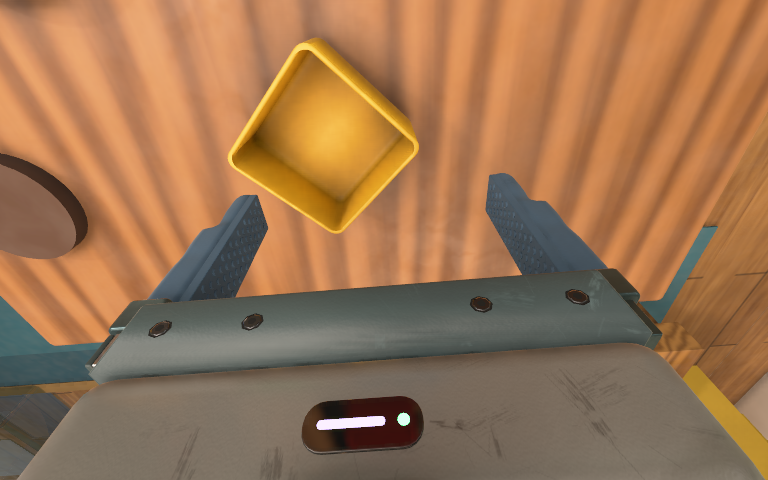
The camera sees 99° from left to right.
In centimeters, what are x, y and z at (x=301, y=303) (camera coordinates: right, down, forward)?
(-1.9, 1.5, 7.6)

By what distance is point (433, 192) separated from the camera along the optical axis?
0.913ft

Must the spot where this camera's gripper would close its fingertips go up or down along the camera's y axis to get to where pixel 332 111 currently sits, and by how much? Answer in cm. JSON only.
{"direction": "up", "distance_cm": 7.4}

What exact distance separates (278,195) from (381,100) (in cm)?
9.2

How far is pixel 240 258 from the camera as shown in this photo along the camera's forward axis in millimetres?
134

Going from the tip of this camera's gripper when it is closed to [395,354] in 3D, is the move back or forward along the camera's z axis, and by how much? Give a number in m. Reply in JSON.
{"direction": "back", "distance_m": 0.099}

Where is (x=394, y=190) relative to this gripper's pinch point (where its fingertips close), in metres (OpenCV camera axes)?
(0.014, -0.023, 0.114)

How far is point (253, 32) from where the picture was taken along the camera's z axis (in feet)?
0.69

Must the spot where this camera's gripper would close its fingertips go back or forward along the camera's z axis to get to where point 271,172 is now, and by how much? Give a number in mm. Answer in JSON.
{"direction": "forward", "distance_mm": 70}

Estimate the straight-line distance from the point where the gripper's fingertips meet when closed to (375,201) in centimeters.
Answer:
12.0

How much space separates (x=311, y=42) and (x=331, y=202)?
116 millimetres

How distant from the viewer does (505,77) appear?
9.02 inches

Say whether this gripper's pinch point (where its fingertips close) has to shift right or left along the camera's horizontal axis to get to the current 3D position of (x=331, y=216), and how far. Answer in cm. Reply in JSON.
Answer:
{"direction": "left", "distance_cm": 3.5}

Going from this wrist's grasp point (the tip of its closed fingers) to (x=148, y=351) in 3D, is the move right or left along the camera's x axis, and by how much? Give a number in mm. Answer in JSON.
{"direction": "left", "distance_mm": 44}

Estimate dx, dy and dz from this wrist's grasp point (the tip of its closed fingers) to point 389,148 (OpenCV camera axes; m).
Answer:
(0.009, -0.051, 0.088)

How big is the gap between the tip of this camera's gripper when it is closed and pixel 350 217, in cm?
7.5

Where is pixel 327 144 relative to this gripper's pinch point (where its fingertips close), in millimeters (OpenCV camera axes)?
(-38, -54, 87)

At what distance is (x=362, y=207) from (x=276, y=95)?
9.0 centimetres

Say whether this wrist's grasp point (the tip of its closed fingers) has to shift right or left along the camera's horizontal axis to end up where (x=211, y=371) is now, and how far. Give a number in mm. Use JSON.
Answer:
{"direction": "left", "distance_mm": 29}

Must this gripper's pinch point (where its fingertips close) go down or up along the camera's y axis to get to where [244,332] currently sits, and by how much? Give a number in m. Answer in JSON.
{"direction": "down", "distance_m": 0.039}
